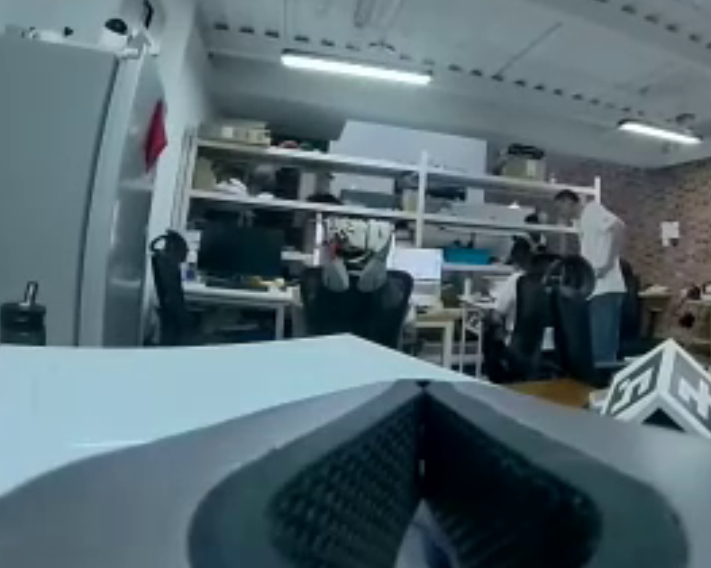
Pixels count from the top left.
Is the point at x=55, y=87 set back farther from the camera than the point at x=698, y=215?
no
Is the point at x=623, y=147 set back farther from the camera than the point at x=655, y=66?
yes
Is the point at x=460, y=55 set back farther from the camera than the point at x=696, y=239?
no
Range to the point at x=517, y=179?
348 centimeters
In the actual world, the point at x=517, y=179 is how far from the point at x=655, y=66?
164 centimeters
